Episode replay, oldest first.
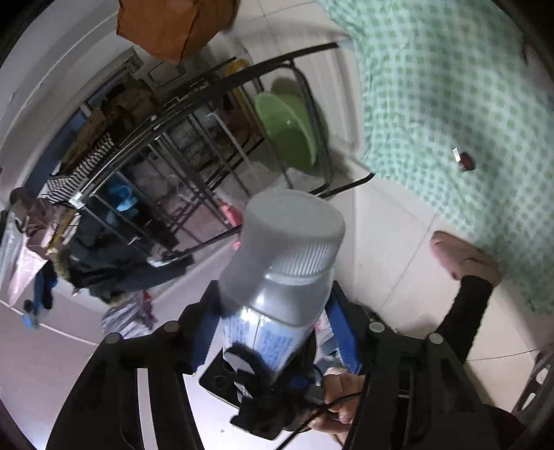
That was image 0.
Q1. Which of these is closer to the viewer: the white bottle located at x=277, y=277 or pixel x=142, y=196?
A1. the white bottle located at x=277, y=277

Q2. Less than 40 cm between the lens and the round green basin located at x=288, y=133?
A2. no

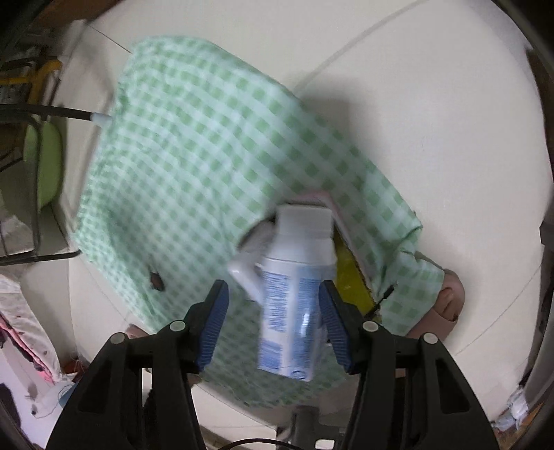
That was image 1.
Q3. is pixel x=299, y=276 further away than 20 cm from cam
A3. no

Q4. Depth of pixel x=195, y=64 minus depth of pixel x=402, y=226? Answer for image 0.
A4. 41.9 cm

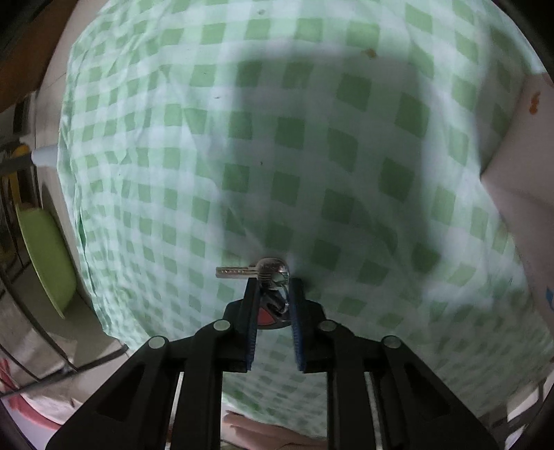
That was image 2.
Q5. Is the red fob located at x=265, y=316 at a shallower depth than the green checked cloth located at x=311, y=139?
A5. no

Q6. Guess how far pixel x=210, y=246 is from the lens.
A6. 13.0 cm

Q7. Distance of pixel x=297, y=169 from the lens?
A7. 9.0 cm

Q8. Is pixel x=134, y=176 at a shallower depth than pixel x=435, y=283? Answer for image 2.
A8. no

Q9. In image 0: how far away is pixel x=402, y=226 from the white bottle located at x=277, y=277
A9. 69.7 cm

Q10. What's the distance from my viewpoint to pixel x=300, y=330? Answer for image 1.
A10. 13.3 cm

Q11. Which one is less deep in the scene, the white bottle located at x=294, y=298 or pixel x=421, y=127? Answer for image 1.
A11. the white bottle located at x=294, y=298

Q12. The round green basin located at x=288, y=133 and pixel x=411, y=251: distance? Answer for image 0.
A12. 67.3 cm

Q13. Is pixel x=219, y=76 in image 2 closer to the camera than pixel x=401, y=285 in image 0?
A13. yes

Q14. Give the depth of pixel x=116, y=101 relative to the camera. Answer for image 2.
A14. 10.6 cm

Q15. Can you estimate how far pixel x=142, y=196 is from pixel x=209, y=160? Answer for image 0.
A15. 35.2 cm

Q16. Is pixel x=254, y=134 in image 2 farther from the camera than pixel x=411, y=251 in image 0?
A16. no

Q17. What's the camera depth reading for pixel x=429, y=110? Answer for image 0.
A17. 27.8 cm

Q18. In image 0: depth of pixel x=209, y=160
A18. 90.7 cm

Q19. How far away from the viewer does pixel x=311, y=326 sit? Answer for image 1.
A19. 13.4 cm

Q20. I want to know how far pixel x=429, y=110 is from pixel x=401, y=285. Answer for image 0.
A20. 84.8 cm

